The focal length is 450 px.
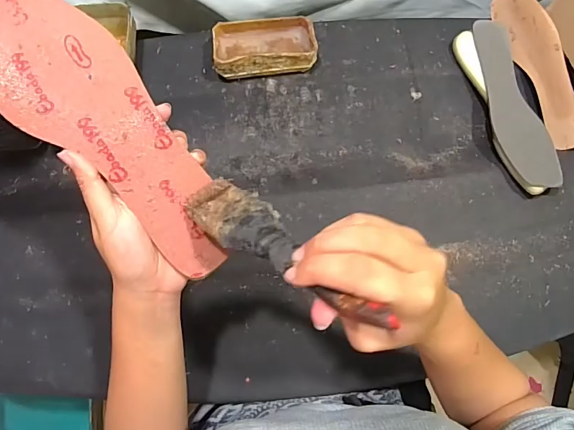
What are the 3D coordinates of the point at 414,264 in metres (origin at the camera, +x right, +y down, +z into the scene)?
(0.065, 0.026, 0.221)

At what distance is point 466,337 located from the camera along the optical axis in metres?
0.292

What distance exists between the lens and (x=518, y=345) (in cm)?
46.0

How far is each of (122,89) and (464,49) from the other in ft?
1.535

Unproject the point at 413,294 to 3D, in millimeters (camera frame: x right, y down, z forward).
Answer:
(64, 41, 218)

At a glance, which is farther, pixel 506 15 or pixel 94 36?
pixel 506 15

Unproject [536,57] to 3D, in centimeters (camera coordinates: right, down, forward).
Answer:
(36.0, -21.1, 53.4)

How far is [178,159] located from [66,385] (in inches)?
13.11

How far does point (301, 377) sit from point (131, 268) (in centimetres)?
24.8

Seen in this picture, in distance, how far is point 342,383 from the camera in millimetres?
449

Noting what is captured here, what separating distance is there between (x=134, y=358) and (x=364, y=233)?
0.208 metres

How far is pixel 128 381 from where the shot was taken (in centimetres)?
32.6

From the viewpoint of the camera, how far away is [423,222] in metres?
0.499

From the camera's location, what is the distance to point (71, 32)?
0.251 meters

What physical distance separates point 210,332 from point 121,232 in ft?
0.744

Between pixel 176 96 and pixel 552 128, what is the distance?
521 mm

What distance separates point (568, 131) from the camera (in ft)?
1.749

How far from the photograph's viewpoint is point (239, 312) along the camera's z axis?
0.470 m

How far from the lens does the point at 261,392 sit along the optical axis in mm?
448
